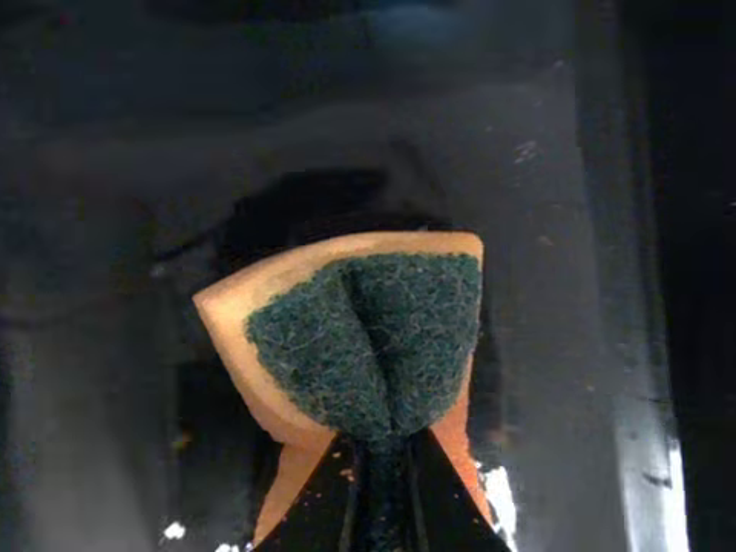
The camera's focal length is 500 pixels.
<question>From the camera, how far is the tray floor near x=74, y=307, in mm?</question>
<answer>114 mm.</answer>
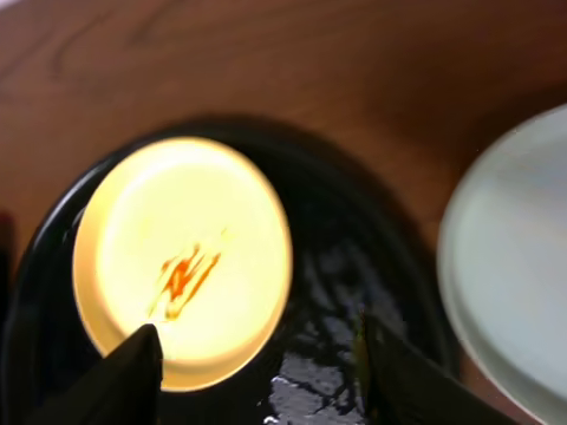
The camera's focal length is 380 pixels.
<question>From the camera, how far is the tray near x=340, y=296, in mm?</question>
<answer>266 mm.</answer>
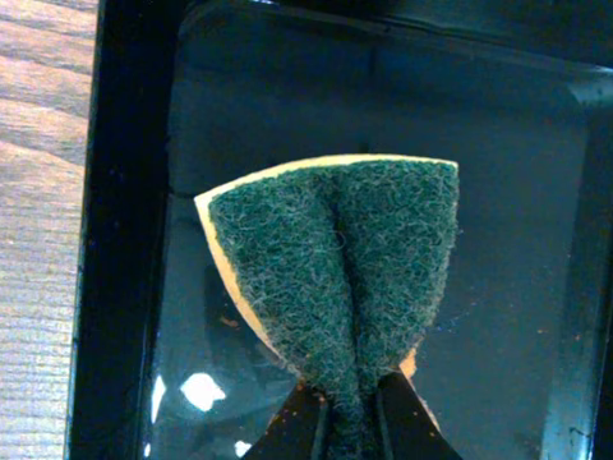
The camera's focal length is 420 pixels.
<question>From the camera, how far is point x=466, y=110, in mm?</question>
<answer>148 mm.</answer>
